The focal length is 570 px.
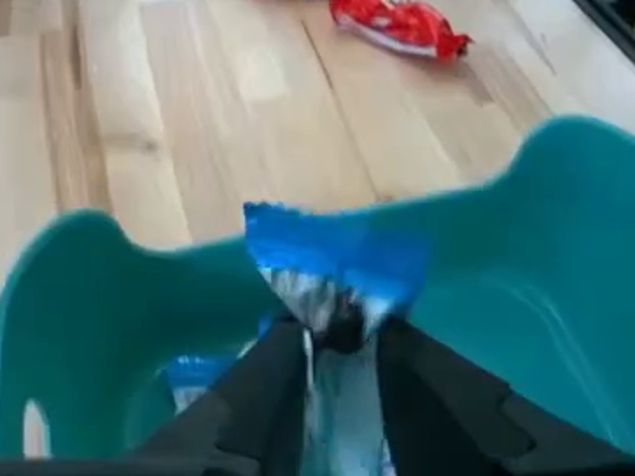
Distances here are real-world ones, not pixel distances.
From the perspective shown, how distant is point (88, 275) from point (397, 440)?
0.114m

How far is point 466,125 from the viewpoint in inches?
11.94

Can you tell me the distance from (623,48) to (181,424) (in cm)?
37.6

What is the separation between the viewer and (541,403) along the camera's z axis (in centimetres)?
21.3

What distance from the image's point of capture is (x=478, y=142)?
0.296 metres

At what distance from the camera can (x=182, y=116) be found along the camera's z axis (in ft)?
0.958

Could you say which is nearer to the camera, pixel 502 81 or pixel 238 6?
pixel 502 81

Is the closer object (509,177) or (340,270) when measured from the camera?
(340,270)

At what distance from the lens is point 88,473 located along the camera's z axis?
34 mm

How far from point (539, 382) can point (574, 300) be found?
0.034 metres

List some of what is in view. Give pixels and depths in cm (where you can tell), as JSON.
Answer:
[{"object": "teal tray", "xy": [564, 272], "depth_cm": 22.1}, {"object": "blue candy", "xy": [333, 263]}]

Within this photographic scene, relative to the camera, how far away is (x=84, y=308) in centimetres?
16.8

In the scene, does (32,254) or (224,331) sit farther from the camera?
(224,331)

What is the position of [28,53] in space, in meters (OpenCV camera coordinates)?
(-0.164, -0.105, 0.312)

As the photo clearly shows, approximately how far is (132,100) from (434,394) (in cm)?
26.7

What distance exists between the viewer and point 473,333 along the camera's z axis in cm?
22.7

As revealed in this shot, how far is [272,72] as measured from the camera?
0.317m

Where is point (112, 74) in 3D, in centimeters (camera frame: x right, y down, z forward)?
(-11.3, -9.0, 30.7)
